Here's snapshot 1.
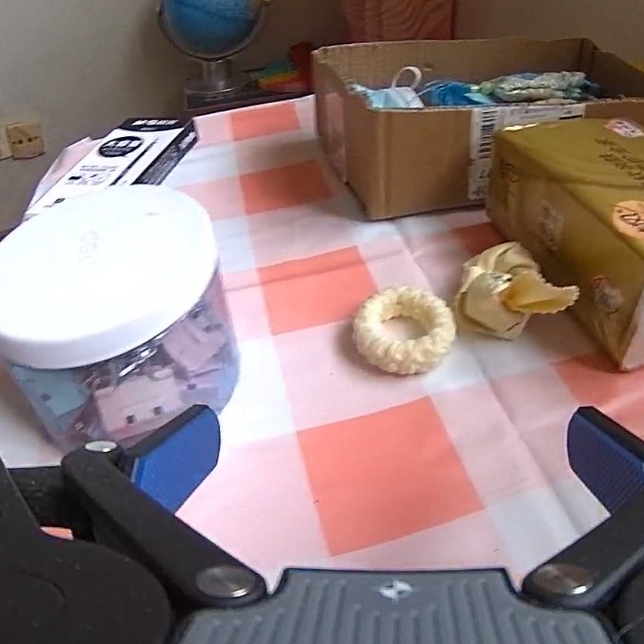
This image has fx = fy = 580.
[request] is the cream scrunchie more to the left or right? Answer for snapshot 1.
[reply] Right.
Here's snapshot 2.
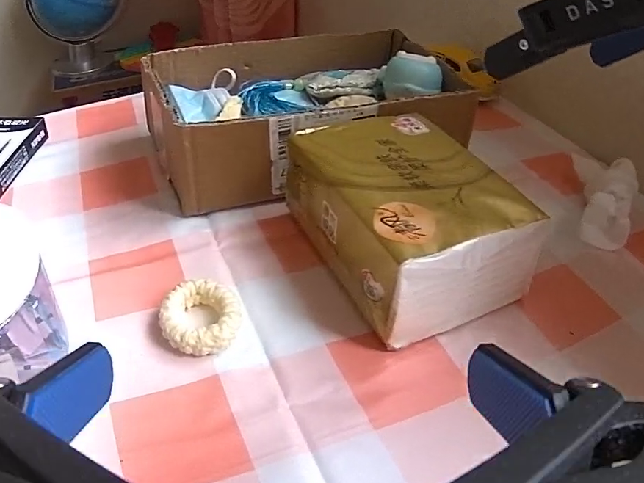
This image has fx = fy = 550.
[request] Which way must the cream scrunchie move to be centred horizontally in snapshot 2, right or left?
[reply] Right.
